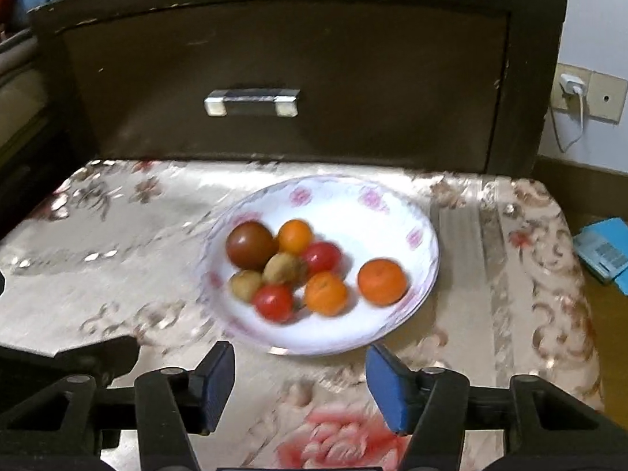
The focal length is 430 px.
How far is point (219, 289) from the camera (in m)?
0.313
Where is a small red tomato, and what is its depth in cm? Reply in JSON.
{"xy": [272, 301], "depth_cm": 29.0}
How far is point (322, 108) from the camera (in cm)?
38.0
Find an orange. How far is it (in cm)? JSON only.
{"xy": [381, 280], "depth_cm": 28.4}
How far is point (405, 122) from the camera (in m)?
0.368
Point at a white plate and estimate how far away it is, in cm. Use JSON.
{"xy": [372, 223], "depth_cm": 35.1}
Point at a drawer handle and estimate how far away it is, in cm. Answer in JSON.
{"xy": [278, 103], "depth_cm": 36.7}
